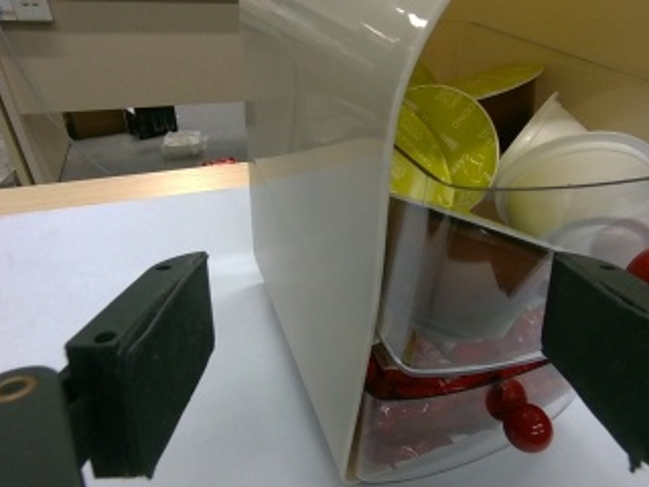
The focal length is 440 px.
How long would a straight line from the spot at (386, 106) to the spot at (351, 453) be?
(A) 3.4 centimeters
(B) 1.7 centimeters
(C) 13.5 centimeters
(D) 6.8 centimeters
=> (C)
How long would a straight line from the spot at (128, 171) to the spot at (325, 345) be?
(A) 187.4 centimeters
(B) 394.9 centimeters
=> (A)
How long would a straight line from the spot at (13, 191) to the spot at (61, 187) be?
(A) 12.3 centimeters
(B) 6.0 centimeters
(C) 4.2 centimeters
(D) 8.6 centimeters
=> (C)
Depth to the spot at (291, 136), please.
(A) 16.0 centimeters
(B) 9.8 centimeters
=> (A)
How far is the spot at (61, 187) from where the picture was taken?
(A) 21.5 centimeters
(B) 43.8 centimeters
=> (B)
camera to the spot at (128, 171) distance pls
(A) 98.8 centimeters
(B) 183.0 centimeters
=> (B)
